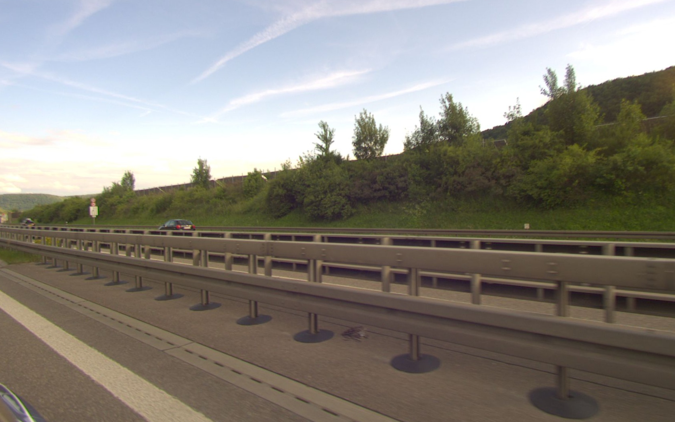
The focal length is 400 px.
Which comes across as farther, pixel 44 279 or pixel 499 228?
pixel 499 228

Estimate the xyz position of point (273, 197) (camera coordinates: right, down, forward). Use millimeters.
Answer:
(-6464, -1288, 41110)

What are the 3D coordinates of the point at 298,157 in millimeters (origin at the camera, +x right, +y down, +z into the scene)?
(-3829, -5142, 40031)

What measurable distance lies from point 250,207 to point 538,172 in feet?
99.7

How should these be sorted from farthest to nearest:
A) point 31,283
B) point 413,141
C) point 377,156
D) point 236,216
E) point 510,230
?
point 236,216, point 377,156, point 413,141, point 510,230, point 31,283

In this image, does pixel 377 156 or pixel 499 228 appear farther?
pixel 377 156

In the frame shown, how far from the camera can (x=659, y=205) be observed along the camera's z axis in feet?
67.3

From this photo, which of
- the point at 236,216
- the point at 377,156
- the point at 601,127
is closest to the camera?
the point at 601,127

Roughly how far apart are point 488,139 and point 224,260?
1014 inches

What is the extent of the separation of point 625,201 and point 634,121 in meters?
6.23

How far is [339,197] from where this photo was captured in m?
35.4

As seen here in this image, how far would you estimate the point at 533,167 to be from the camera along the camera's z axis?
25.8 meters

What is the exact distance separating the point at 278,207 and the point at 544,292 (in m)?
37.7

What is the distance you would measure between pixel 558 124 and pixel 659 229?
11671 millimetres

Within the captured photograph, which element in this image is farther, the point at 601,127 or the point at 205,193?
the point at 205,193

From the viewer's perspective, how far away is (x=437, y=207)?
97.4 ft

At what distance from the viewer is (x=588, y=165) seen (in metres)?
22.4

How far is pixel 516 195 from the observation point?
25.2 metres

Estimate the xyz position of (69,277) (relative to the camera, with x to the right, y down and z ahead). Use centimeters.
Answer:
(-702, 169, 1067)

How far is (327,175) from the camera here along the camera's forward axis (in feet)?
124

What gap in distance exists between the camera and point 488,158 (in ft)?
91.4

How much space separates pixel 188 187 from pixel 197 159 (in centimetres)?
631

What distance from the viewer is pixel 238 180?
54176 millimetres
